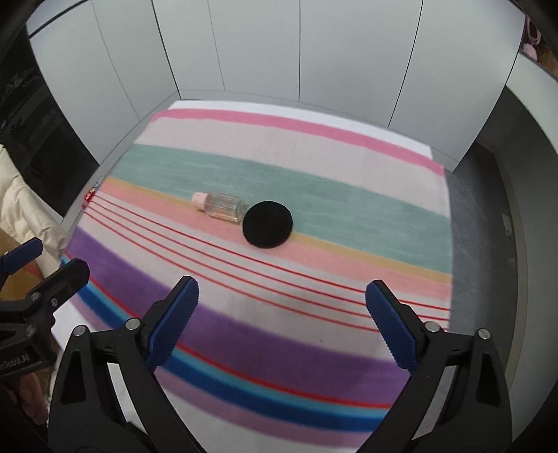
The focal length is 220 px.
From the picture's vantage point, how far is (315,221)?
24.3cm

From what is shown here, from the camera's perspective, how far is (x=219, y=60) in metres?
0.917

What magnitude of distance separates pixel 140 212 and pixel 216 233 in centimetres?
12.8

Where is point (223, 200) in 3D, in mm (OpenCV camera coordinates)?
(-64, -22, 240)

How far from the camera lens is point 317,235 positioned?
235 millimetres

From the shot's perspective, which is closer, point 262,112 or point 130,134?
point 262,112

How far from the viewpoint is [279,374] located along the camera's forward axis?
0.166 metres

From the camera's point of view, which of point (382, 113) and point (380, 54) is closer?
point (380, 54)

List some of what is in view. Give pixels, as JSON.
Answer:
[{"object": "worktop", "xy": [125, 396]}]

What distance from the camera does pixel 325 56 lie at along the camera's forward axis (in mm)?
721

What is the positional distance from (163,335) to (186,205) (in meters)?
0.215

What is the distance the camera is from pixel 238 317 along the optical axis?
19.5 centimetres

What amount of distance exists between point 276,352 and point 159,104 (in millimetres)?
1540

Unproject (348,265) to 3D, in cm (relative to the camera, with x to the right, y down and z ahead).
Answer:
(7.3, 4.9, 21.7)

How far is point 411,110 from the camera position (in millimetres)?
749

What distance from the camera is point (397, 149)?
0.987 feet

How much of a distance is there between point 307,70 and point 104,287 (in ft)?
3.493

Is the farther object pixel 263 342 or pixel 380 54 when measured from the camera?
pixel 380 54
